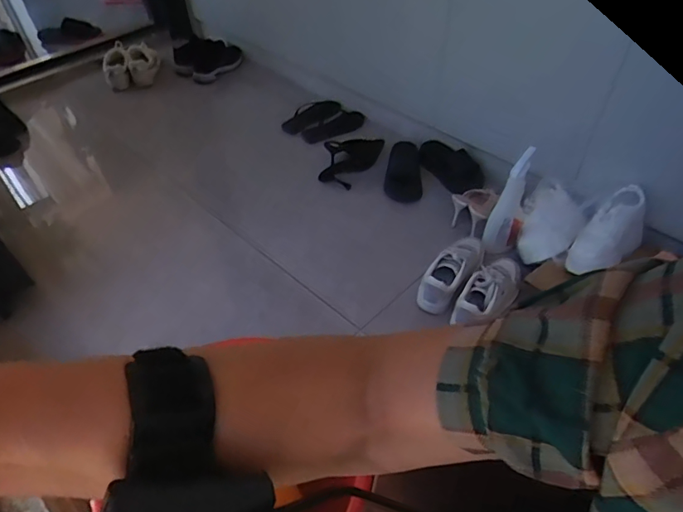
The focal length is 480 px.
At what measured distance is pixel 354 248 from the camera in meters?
1.219

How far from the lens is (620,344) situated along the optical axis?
20.6 centimetres

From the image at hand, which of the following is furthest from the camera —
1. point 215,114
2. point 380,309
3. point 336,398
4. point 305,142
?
point 215,114

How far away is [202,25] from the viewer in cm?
205.6

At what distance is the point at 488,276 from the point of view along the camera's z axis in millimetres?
1034

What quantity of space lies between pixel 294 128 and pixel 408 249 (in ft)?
2.080

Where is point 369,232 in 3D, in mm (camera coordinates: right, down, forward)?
(72, -61, 1248)

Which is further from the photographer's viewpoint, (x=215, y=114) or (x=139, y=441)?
(x=215, y=114)

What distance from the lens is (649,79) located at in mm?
917

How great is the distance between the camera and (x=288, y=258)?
1.209m

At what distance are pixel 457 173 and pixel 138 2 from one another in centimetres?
167.4

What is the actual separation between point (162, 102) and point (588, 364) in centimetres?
191.0

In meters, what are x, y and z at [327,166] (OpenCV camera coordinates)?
(-0.040, -0.258, 1.404)

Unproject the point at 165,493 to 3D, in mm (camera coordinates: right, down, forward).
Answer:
(-73, 98, 200)

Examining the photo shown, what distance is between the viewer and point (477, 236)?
120.3 cm

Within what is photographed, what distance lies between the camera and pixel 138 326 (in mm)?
1152

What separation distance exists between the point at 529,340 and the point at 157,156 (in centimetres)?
194.5

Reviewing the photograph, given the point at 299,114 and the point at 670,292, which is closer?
the point at 670,292

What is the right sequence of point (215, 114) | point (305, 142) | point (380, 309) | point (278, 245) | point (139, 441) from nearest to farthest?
point (139, 441) < point (380, 309) < point (278, 245) < point (305, 142) < point (215, 114)

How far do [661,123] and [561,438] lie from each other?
3.542 feet

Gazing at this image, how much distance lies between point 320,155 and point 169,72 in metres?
0.789

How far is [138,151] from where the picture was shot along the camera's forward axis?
1953 millimetres
